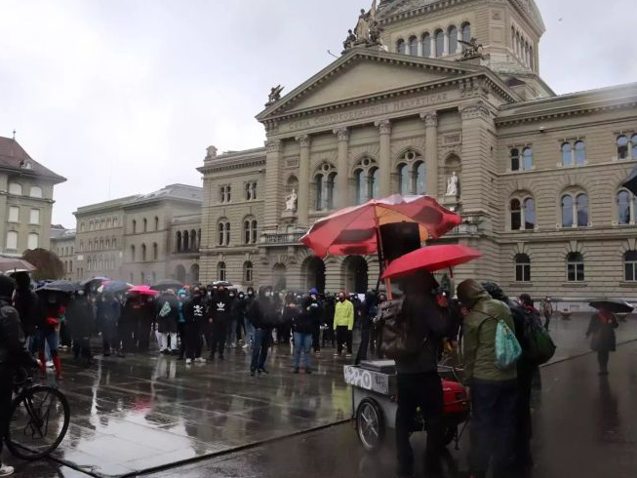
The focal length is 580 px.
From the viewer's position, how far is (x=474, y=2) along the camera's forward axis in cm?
5405

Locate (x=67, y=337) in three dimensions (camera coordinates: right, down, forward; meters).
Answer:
(-6.91, 2.70, 15.60)

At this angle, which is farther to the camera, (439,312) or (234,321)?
(234,321)

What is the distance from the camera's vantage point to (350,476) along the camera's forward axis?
633 cm

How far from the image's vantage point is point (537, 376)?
11.8 m

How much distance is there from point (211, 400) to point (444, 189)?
34.6 metres

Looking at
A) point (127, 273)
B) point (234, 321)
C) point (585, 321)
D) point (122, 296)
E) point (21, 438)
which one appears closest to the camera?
point (21, 438)

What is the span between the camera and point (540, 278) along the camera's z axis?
141 feet

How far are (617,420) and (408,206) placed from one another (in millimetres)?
4696

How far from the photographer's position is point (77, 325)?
14.9 metres

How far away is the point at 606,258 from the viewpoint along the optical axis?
41.2m

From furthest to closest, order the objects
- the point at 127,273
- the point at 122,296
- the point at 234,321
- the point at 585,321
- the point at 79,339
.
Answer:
the point at 127,273, the point at 585,321, the point at 234,321, the point at 122,296, the point at 79,339

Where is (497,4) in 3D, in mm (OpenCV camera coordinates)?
(15990, -21006, 53563)

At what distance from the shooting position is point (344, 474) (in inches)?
252

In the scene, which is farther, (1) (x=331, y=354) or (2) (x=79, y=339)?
(1) (x=331, y=354)

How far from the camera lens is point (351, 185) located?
46.3 metres

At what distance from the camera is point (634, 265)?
4061 centimetres

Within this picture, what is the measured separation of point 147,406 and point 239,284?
150 feet

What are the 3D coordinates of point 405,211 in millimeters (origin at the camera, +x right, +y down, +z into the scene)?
(1293, -417, 8868)

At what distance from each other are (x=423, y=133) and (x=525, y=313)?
38.2 meters

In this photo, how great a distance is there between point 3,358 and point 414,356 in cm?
417

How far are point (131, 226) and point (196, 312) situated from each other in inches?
2479

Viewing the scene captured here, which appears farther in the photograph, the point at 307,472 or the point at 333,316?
the point at 333,316
